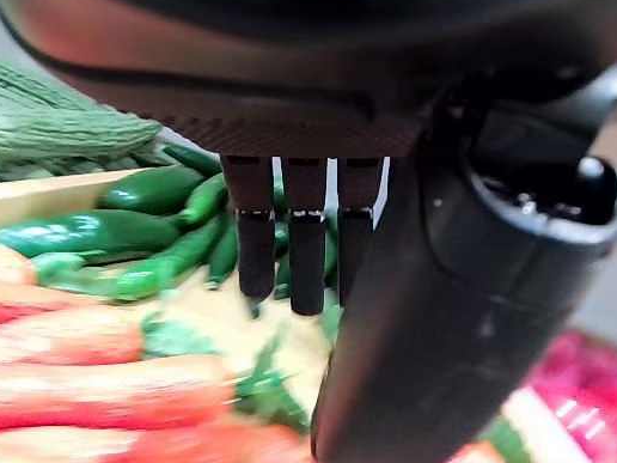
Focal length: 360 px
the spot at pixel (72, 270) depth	10.7 inches
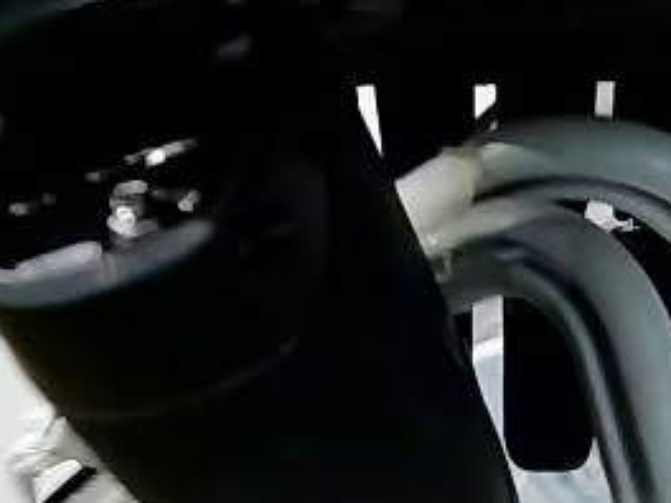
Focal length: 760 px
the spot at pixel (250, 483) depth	2.9 inches
